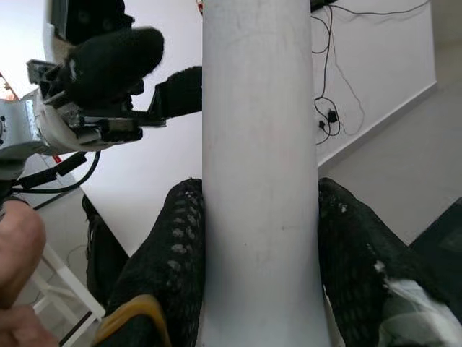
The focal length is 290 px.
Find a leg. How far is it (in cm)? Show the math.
Location: (260, 159)
Endpoints: (202, 173), (317, 173)
Span in pixels = 317 - 202 = 115 px
Physical span: about 3.3 cm
Depth = focal length * physical span / span in pixels = 290 * 3.3 / 115 = 8.3 cm
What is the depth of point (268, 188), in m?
0.076
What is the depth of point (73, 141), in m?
0.197
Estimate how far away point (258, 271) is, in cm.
7.6
